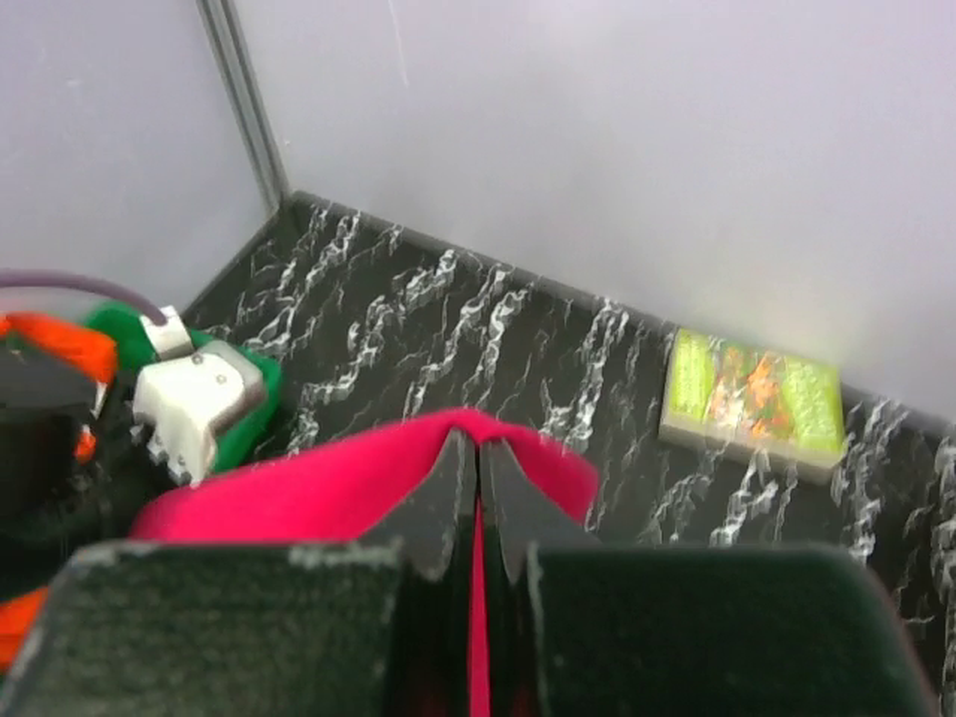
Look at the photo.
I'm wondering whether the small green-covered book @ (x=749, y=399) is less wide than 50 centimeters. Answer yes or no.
Yes

